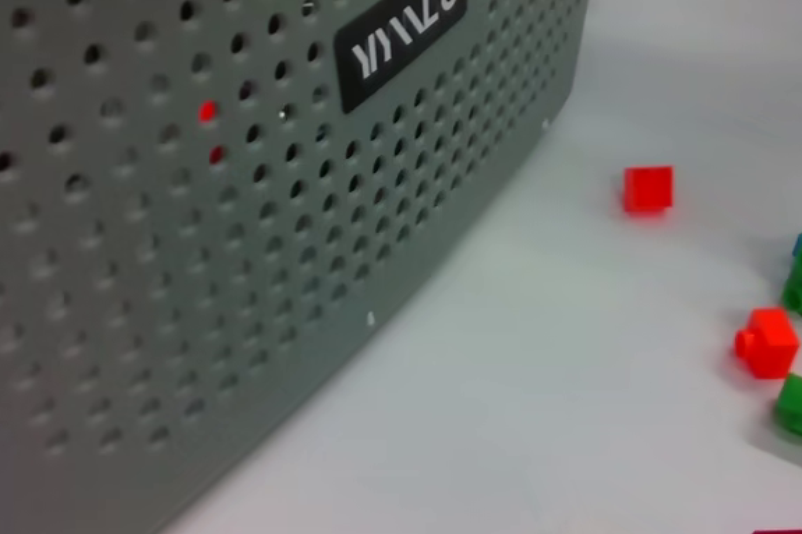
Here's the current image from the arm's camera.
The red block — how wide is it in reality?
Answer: 18 millimeters
